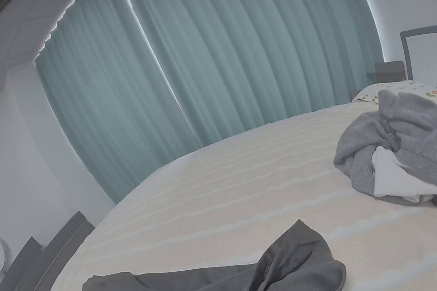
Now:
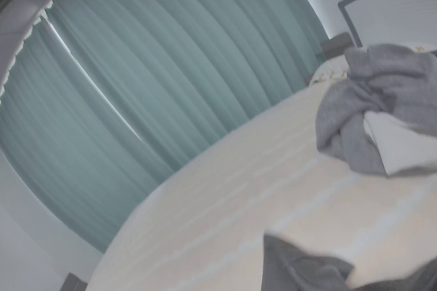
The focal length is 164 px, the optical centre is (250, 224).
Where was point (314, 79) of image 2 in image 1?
[358, 98]
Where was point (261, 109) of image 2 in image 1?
[301, 111]
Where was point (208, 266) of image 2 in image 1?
[224, 226]
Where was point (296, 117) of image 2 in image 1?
[328, 130]
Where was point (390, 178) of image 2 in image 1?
[377, 199]
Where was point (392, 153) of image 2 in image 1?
[383, 182]
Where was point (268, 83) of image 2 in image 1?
[314, 87]
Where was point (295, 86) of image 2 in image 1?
[339, 98]
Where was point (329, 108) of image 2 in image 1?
[351, 134]
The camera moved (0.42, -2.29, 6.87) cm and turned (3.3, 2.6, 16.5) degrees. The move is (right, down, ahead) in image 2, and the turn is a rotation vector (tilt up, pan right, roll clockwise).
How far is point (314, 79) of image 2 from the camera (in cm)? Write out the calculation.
Match in image 1: (358, 98)
Lens distortion: too large to triangulate
Depth ~ 76.4 cm
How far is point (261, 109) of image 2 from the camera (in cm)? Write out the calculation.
Match in image 1: (301, 111)
Lens distortion: too large to triangulate
Depth ~ 111.3 cm
